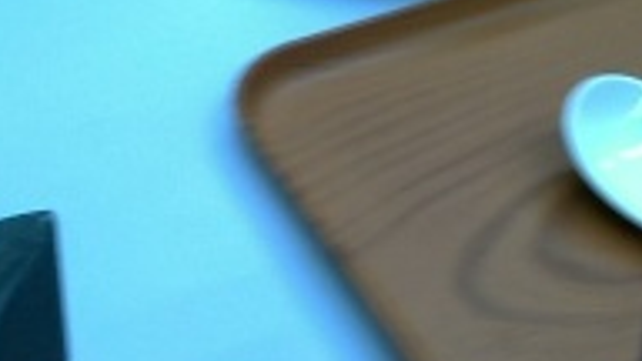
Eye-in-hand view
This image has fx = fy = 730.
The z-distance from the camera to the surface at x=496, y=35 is 29.1 centimeters.
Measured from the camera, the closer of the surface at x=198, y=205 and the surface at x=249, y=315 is the surface at x=249, y=315.
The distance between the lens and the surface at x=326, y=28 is 30.0 centimeters.
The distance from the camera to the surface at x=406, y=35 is 28.4 centimeters.
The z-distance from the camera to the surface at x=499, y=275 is 20.6 centimeters.
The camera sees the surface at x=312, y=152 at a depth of 24.2 centimeters.
